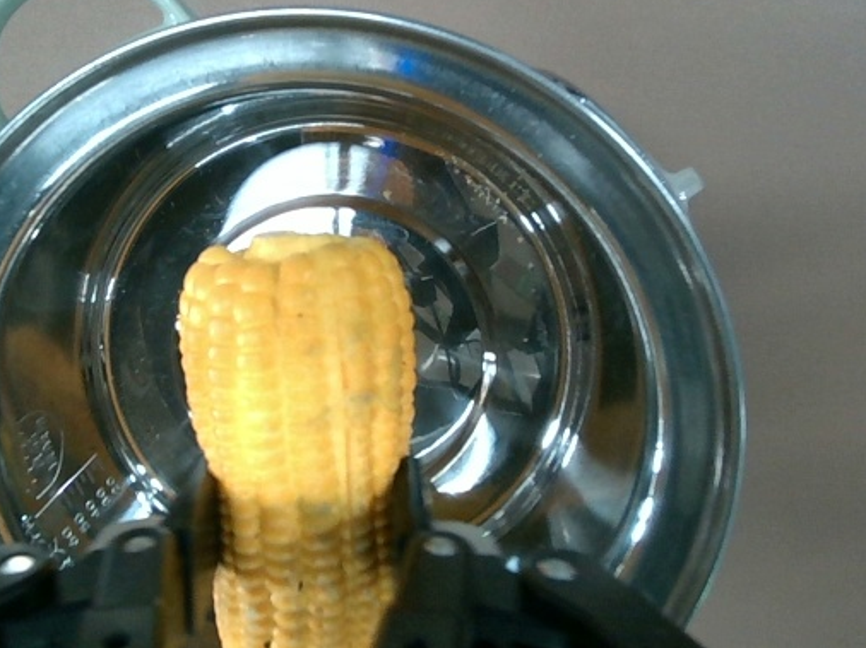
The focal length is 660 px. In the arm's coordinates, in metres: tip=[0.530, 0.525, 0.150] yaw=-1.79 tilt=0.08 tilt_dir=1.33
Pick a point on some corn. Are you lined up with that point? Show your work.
Corn: at (295, 324)
Where the gripper would land: (311, 494)
Offset right in the picture ≈ 0.001 m
Offset up in the picture ≈ 0.048 m
Picture right, in the arm's axes = (cos(yaw), sin(yaw)) = (cos(-1.79), sin(-1.79)) = (-0.217, -0.976)
Picture up, in the arm's axes = (-sin(yaw), cos(yaw)) = (0.976, -0.217)
Move = offset right × picture right + offset up × picture up = 0.001 × (-0.217, -0.976) + 0.048 × (0.976, -0.217) = (0.047, -0.011) m
Target = tip + move = (0.530, 0.525) + (0.047, -0.011) = (0.577, 0.514) m
Length of the move = √(0.047² + (-0.011)²) = 0.048 m
Lined up (within 0.02 m)? 0.048 ≥ 0.02, so no
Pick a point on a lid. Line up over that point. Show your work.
Lid: at (581, 395)
Where the gripper would land: (311, 494)
Offset right in the picture ≈ 0.079 m
Offset up in the picture ≈ 0.009 m
Picture right, in the arm's axes = (cos(yaw), sin(yaw)) = (cos(-1.79), sin(-1.79)) = (-0.217, -0.976)
Picture up, in the arm's axes = (-sin(yaw), cos(yaw)) = (0.976, -0.217)
Move = offset right × picture right + offset up × picture up = 0.079 × (-0.217, -0.976) + 0.009 × (0.976, -0.217) = (-0.008, -0.079) m
Target = tip + move = (0.530, 0.525) + (-0.008, -0.079) = (0.522, 0.446) m
Length of the move = √((-0.008)² + (-0.079)²) = 0.079 m
Lined up already (within 0.02 m)? 0.079 ≥ 0.02, so no
